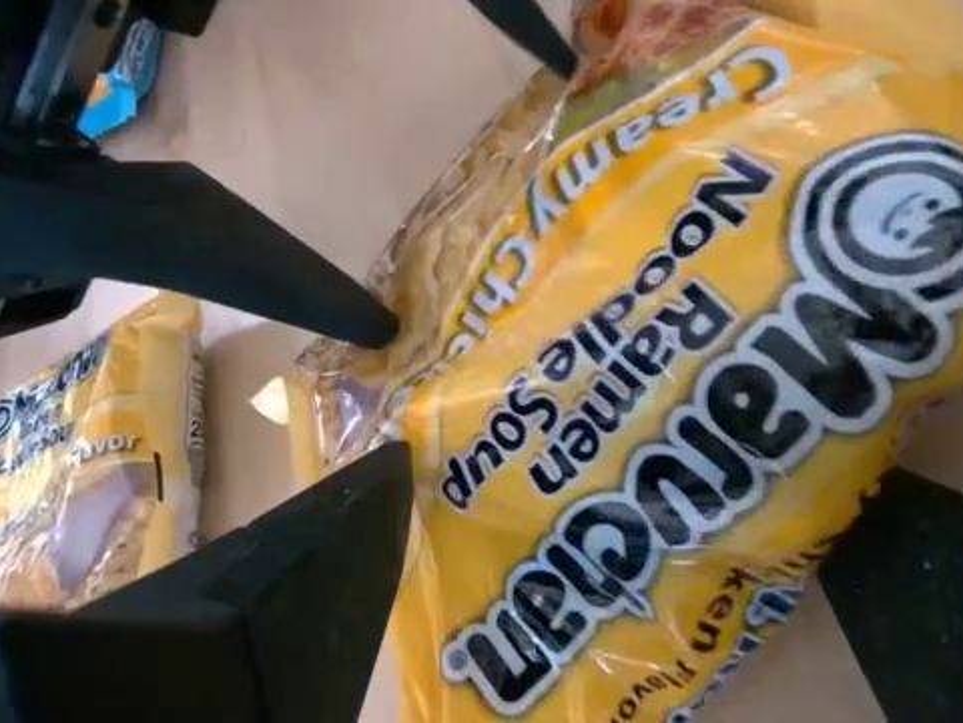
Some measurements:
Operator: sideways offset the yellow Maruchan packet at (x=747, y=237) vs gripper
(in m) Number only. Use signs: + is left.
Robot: -0.015
